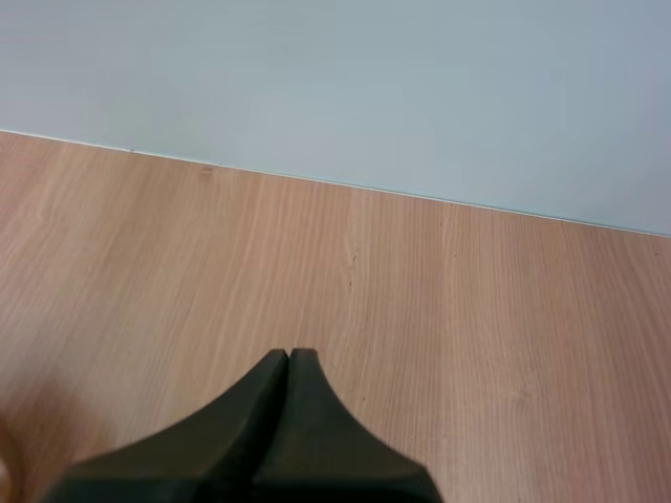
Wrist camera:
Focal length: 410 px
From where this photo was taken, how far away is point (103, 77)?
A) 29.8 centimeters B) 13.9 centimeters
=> A) 29.8 centimeters
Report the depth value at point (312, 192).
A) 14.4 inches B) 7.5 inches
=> A) 14.4 inches
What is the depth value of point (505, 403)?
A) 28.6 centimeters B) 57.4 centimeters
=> A) 28.6 centimeters
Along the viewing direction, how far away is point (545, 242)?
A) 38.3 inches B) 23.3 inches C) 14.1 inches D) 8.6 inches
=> C) 14.1 inches
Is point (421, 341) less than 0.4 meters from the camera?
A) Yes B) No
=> A) Yes
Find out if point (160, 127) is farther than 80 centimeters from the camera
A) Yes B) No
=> B) No
